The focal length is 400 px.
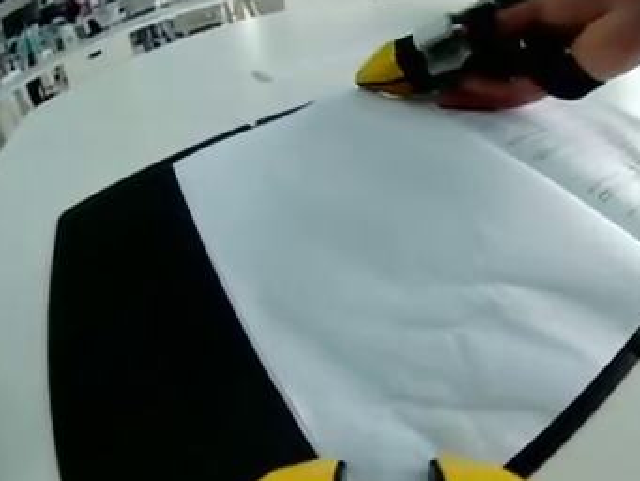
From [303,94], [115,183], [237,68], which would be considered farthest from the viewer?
[237,68]

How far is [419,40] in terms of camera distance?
0.875ft

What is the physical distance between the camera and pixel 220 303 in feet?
0.599

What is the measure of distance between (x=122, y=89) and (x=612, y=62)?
662mm

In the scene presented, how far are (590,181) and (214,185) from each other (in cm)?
24.3

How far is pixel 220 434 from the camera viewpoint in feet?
0.435

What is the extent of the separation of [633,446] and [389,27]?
675mm

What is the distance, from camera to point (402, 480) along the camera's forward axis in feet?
0.357

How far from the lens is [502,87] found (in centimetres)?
25.0

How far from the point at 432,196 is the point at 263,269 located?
9.9cm

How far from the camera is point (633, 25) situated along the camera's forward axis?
6.15 inches

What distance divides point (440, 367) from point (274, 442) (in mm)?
67

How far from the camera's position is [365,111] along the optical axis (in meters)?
0.304

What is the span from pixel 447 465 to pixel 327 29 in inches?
27.50

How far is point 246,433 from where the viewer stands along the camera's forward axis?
0.132 metres

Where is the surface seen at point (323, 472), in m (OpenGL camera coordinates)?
(-0.001, -0.062, -0.095)

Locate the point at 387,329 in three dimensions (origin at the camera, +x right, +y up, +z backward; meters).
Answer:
(0.027, -0.036, -0.154)

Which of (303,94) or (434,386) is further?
(303,94)

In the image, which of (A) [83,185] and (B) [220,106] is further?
(B) [220,106]

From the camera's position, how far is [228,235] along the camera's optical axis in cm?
21.9

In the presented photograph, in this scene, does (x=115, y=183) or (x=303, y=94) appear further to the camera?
(x=303, y=94)

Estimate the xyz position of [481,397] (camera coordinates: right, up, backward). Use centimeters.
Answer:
(5.7, -5.6, -12.5)

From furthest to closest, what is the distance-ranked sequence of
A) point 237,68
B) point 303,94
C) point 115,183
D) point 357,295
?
point 237,68, point 303,94, point 115,183, point 357,295
